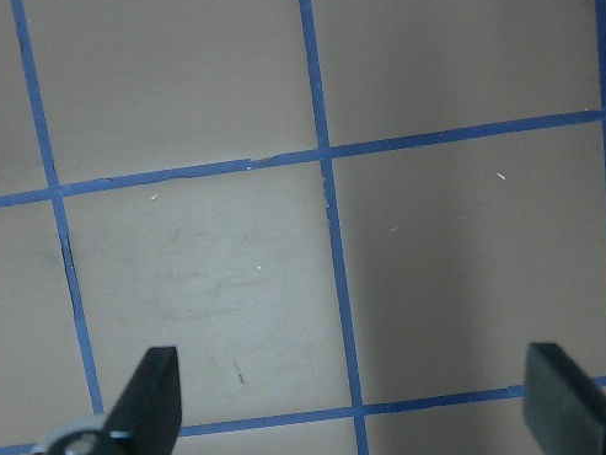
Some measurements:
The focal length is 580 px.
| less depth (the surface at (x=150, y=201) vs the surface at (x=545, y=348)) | the surface at (x=545, y=348) |
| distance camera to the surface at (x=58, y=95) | 494 mm |
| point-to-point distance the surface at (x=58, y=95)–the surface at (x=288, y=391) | 331 mm |
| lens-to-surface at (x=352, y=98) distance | 485 mm |
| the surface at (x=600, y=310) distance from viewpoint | 507 mm |
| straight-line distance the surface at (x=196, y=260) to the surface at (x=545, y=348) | 407 mm |
